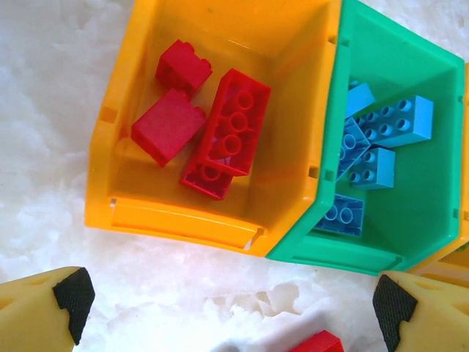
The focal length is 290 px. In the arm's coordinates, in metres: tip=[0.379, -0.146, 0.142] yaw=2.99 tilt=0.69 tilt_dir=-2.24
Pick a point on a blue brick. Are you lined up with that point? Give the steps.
Blue brick: pixel (401, 124)
Going straight down, the gripper lands at: (165, 246)
Gap right in the image ~ 0.172 m
Gap up in the image ~ 0.095 m
Image right, in the arm's axes = (cos(yaw), sin(yaw)) = (cos(2.99), sin(2.99)) = (-0.989, 0.151)
Image up, in the arm's axes = (-sin(yaw), cos(yaw)) = (-0.151, -0.989)
Move = gap right * image right + gap up * image up = 0.172 * (-0.989, 0.151) + 0.095 * (-0.151, -0.989) = (-0.184, -0.068) m
New position = tip + move = (0.379, -0.146) + (-0.184, -0.068) = (0.195, -0.214) m
Distance to move = sqrt((-0.184)**2 + (-0.068)**2) = 0.196 m
Lined up (within 0.02 m)? 0.196 >= 0.02, so no
